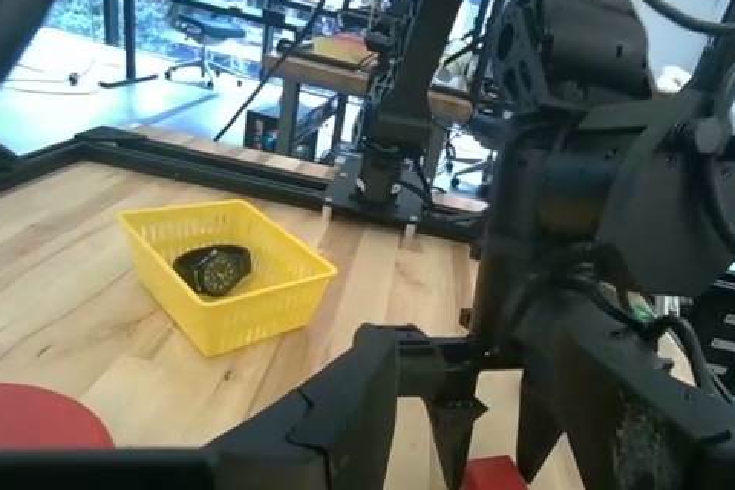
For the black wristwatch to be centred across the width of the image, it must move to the right.
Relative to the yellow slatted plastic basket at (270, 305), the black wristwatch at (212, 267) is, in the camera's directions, 2.5 in to the left, 1.1 in up and 1.9 in forward.
